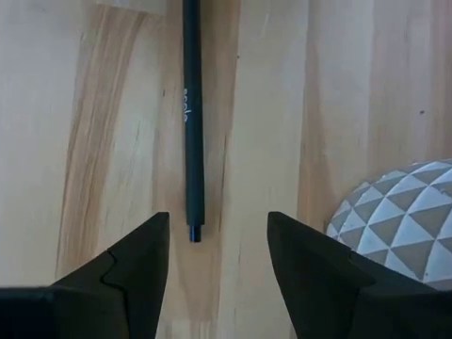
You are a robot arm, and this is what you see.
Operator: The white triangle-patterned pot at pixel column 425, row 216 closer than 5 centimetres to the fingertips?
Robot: no
